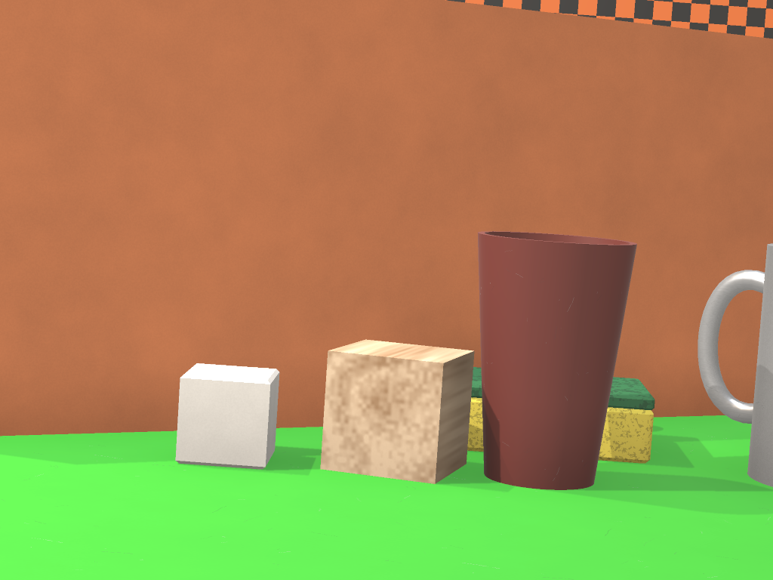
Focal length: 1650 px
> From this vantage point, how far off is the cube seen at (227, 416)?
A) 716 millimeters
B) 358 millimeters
A) 716 millimeters
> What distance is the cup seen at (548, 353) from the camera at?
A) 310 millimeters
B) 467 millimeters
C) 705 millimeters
C) 705 millimeters
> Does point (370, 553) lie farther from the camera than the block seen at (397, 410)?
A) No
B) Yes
A) No
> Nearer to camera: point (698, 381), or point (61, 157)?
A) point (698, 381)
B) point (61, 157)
B) point (61, 157)
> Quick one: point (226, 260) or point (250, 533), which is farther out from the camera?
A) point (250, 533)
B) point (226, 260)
B) point (226, 260)
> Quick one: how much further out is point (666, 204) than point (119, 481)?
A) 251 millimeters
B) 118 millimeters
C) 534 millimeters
A) 251 millimeters
